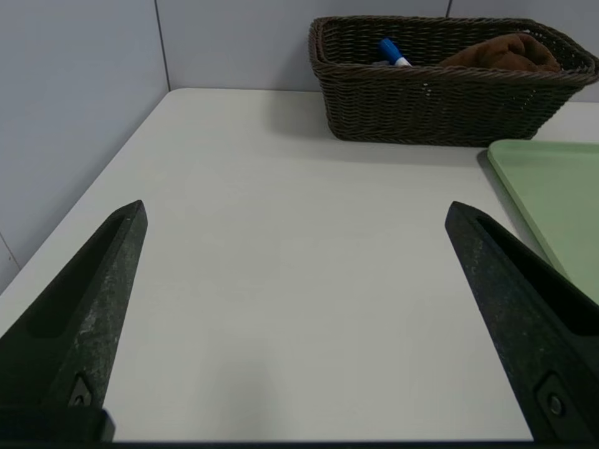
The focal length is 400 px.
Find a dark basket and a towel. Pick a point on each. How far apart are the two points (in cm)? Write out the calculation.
Dark basket: at (427, 103), depth ≈ 44.1 cm
Towel: at (512, 52), depth ≈ 45.7 cm
Gap in the image plane ≈ 12.4 cm
Depth gap = 45.7 − 44.1 = 1.6 cm
Straight-line distance = √(gap in the image plane² + depth gap²) = √(12.4² + 1.6²) = 12.5 cm
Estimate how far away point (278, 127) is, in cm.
50.7
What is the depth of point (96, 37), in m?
0.419
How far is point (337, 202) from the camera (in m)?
0.383
